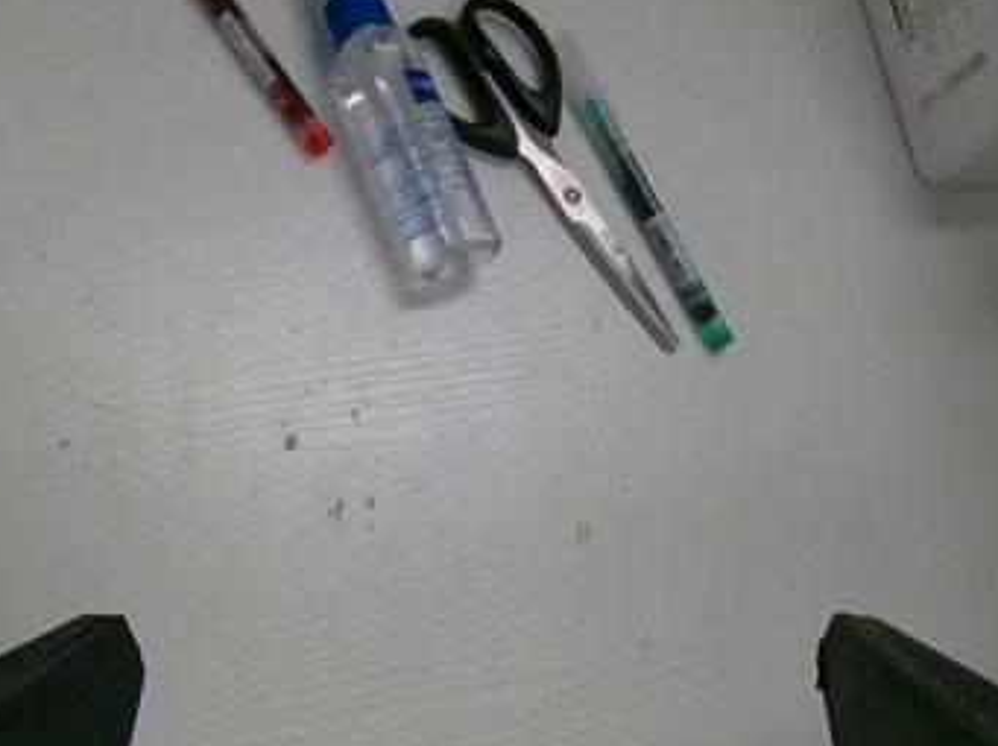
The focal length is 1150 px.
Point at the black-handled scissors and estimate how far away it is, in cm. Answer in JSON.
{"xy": [510, 124], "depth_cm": 43.4}
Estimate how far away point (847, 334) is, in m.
0.483
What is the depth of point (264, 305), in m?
0.387
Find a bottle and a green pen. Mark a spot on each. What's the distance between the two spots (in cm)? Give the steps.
Bottle: at (402, 138), depth ≈ 39.5 cm
Green pen: at (589, 100), depth ≈ 45.5 cm
Gap across the image ≈ 7.7 cm
Depth gap = 45.5 − 39.5 = 6.0 cm
Straight-line distance = √(gap across the image² + depth gap²) = √(7.7² + 6.0²) = 9.8 cm
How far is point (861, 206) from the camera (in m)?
0.504
